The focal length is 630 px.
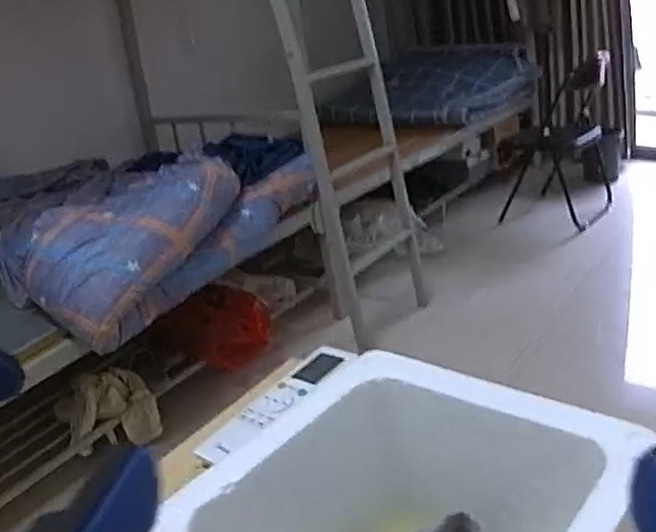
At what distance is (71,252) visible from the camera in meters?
1.369

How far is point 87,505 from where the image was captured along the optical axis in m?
0.094

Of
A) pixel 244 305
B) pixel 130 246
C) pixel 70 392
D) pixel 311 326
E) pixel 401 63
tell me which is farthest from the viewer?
pixel 401 63

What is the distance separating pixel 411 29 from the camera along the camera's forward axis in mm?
3868

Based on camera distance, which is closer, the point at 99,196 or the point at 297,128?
the point at 99,196

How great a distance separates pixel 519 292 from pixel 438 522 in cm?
194.7

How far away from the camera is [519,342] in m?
1.900

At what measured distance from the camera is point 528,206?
2914 millimetres

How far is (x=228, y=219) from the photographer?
172.9 cm

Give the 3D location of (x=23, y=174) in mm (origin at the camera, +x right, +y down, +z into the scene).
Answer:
(-1184, -351, 2189)

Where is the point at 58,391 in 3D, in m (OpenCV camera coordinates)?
(-0.848, 0.384, 1.787)

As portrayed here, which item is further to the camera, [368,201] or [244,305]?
[368,201]

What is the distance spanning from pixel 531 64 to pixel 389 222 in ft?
5.320

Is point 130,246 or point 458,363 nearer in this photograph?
point 130,246

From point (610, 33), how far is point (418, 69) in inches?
44.66

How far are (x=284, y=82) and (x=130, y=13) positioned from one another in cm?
100.8

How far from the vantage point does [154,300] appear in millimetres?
1505

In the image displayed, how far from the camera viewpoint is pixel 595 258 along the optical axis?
232.0 centimetres

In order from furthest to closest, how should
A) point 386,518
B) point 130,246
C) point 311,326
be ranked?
point 311,326, point 130,246, point 386,518

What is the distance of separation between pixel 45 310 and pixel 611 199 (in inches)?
101.80

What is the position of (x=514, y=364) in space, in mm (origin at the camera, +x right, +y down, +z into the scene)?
(560, 298, 1805)

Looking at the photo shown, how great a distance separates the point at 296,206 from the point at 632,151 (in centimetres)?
239.0

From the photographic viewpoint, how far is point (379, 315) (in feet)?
7.241
